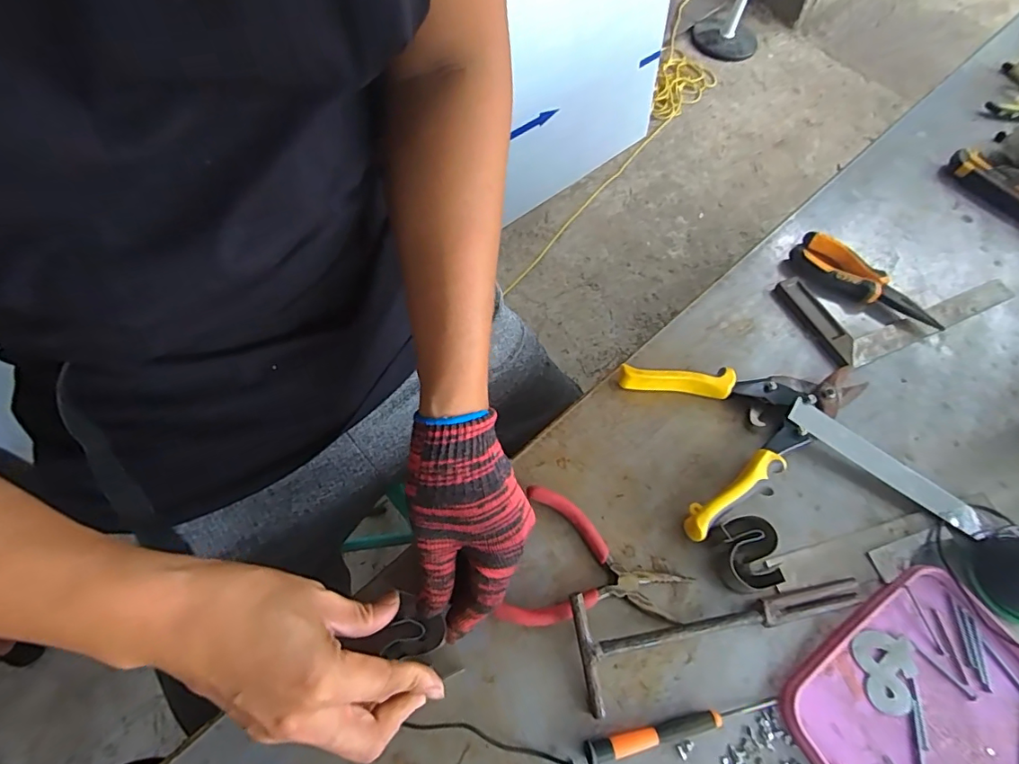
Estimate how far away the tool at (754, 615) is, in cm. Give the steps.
Opposite edges: (577, 646), (862, 596)
True size across the view ≈ 21.3 cm
Apparent size = √((862 - 577)² + (646 - 596)²) = 289 px
Focal length ≈ 500 px
Distance from the camera = focal length · true size / apparent size = 500 · 21.3 / 289 = 36.9 cm
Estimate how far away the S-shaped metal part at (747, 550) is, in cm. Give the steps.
Opposite edges: (737, 517), (758, 593)
True size across the view ≈ 6.1 cm
Apparent size = √((758 - 737)² + (593 - 517)²) = 79 px
Distance from the camera = focal length · true size / apparent size = 500 · 6.1 / 79 = 38.6 cm
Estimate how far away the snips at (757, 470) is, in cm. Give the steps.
Opposite edges: (617, 383), (867, 383)
True size across the view ≈ 22.4 cm
Apparent size = 867 - 617 = 250 px
Distance from the camera = focal length · true size / apparent size = 500 · 22.4 / 250 = 44.8 cm
